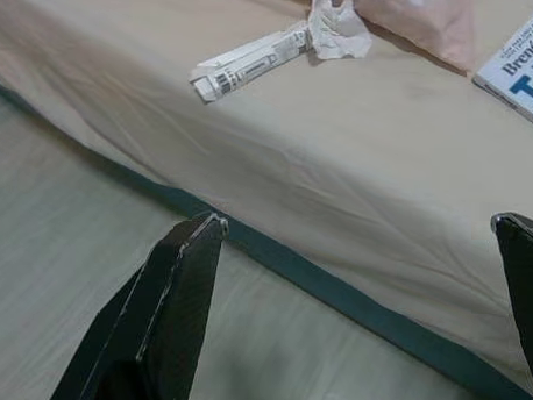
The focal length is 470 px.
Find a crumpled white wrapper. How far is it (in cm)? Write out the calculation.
Pixel: (340, 33)
Edges: (308, 21), (362, 21)
Size in pixels = 362 - 308 = 54 px
Real size ≈ 5.6 cm
Depth = focal length × real size / size in pixels = 470 × 5.6 / 54 = 48.7 cm
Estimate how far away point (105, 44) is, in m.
0.487
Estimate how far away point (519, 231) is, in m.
0.101
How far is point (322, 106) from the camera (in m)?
0.453
